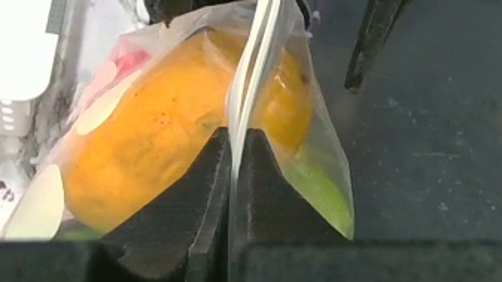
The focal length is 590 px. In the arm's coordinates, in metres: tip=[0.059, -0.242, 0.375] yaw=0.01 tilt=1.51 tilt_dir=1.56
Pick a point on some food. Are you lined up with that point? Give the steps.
Food: pixel (161, 123)
Going straight down, the gripper lands at: (240, 141)
Gap right in the picture ≈ -0.018 m
Gap up in the picture ≈ 0.015 m
Picture right, in the arm's axes = (cos(yaw), sin(yaw)) = (cos(0.01), sin(0.01)) = (1.000, 0.010)
Picture up, in the arm's axes = (-sin(yaw), cos(yaw)) = (-0.010, 1.000)
Move = gap right · picture right + gap up · picture up = -0.018 · (1.000, 0.010) + 0.015 · (-0.010, 1.000) = (-0.018, 0.015) m
Target = tip + move = (0.059, -0.242) + (-0.018, 0.015) = (0.041, -0.227) m
Distance to move = √((-0.018)² + 0.015²) = 0.023 m
Lined up (within 0.02 m)? 0.023 ≥ 0.02, so no
